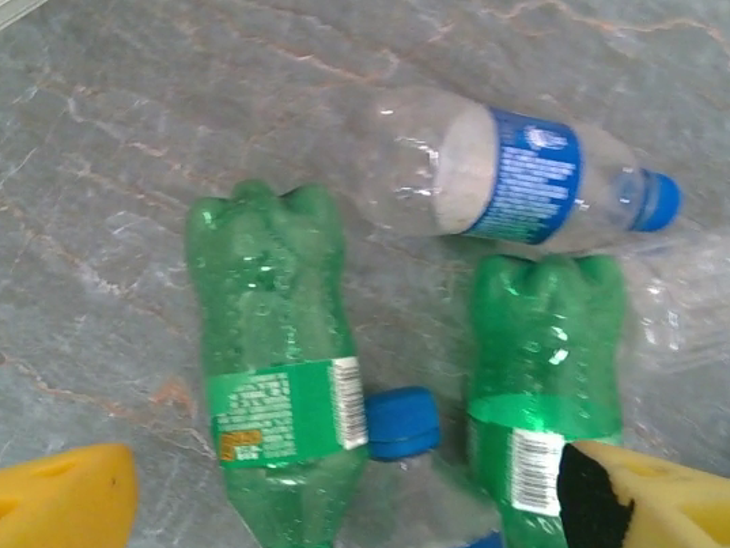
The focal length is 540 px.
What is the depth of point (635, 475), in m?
0.075
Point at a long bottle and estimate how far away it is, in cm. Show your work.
Position in the image: (447, 163)
Opposite edges: (509, 240), (522, 116)
Size in the image = sqrt((522 - 509)**2 + (240 - 116)**2) = 125 px
Physical size ~ 5.3 cm
Distance from the camera = focal length * physical size / size in the image = 540 * 5.3 / 125 = 22.9 cm
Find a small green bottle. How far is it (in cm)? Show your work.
Position in the image: (264, 252)
Opposite edges: (208, 399), (359, 381)
Size in the image = sqrt((359 - 208)**2 + (399 - 381)**2) = 152 px
Physical size ~ 5.4 cm
Distance from the camera = focal length * physical size / size in the image = 540 * 5.4 / 152 = 19.2 cm
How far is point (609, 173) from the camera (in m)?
0.230
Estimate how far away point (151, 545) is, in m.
0.215
